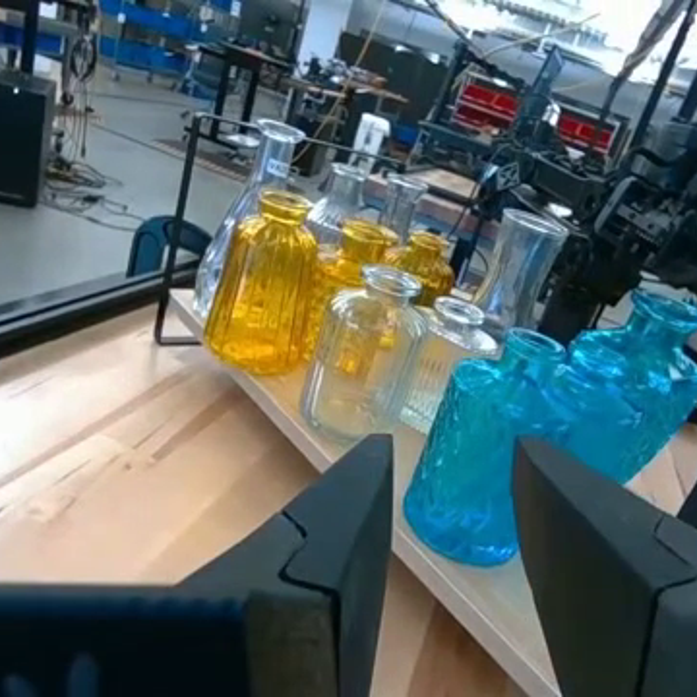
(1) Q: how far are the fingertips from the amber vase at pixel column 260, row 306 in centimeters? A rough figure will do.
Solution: 31 cm away.
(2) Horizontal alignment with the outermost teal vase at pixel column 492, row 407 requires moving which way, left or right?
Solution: From what I can see, right.
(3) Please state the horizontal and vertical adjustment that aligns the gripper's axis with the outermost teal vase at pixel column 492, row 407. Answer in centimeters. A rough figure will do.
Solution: You'd move 3 cm to the right and 7 cm down.
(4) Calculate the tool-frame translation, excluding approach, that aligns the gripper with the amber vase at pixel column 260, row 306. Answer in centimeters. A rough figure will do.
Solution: To center the amber vase at pixel column 260, row 306 on the tool axis, the gripper moves 10 cm to the left and 5 cm down.
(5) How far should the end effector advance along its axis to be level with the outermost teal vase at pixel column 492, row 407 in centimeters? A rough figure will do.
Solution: Something like 17 cm.
